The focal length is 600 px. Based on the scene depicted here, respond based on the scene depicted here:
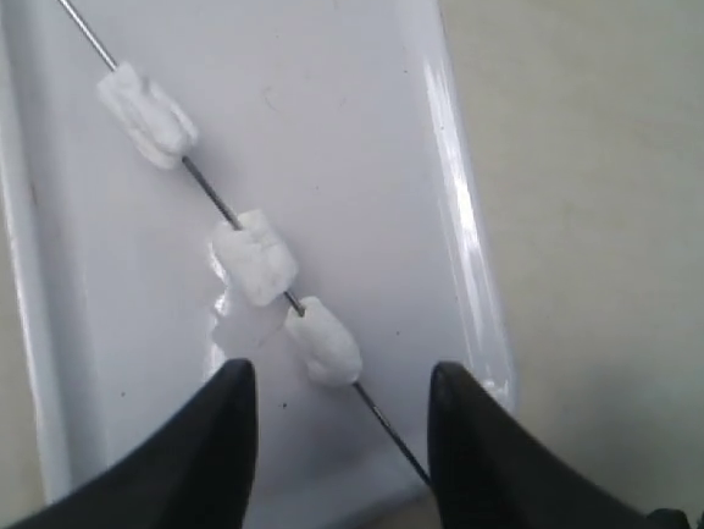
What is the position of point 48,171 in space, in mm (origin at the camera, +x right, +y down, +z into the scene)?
(-89, -27, 175)

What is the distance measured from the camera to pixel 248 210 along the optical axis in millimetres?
214

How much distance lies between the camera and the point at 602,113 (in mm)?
382

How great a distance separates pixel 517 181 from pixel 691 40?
27.9cm

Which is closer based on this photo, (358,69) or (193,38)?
(193,38)

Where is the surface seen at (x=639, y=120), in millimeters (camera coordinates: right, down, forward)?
(195, -98, 411)

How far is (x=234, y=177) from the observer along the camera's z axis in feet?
0.699

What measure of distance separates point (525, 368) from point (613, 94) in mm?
206

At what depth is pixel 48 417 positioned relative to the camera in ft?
0.532

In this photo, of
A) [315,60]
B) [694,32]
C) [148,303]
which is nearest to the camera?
[148,303]

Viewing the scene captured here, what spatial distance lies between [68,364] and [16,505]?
38mm

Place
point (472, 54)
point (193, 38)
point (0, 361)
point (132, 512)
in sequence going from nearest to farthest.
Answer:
point (132, 512)
point (0, 361)
point (193, 38)
point (472, 54)

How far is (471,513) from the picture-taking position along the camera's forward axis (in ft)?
0.297

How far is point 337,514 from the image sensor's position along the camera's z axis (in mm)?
221

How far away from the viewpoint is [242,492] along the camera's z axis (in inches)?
4.20

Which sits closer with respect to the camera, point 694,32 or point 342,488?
point 342,488

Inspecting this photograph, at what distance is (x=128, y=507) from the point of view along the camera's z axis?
0.227ft

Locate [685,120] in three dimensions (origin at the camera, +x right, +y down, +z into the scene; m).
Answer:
(0.247, -0.107, 0.453)

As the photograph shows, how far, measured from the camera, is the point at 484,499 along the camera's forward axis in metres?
0.084

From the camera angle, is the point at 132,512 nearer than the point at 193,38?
Yes

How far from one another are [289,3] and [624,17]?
28.8cm

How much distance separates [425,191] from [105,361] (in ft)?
0.503

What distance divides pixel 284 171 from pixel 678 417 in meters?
0.303
